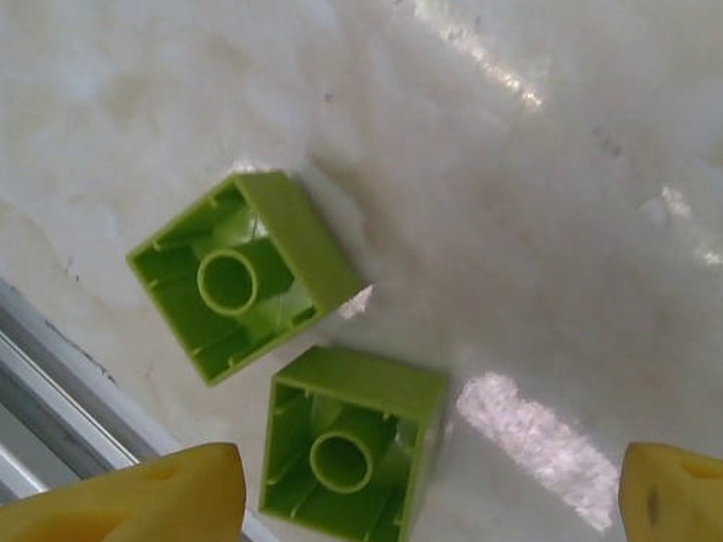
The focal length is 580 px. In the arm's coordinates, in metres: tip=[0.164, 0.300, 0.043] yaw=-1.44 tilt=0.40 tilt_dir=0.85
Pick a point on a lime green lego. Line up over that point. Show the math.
Lime green lego: pixel (245, 257)
Spot straight below the gripper: (471, 394)
Gap right in the picture ≈ -0.039 m
Gap up in the picture ≈ 0.033 m
Picture right, in the arm's axes = (cos(yaw), sin(yaw)) = (cos(-1.44), sin(-1.44)) = (0.130, -0.991)
Picture up, in the arm's axes = (-sin(yaw), cos(yaw)) = (0.991, 0.130)
Move = gap right × picture right + gap up × picture up = -0.039 × (0.130, -0.991) + 0.033 × (0.991, 0.130) = (0.028, 0.043) m
Target = tip + move = (0.164, 0.300) + (0.028, 0.043) = (0.192, 0.343) m
Length of the move = √(0.028² + 0.043²) = 0.051 m
Already lined up (within 0.02 m)? 0.051 ≥ 0.02, so no
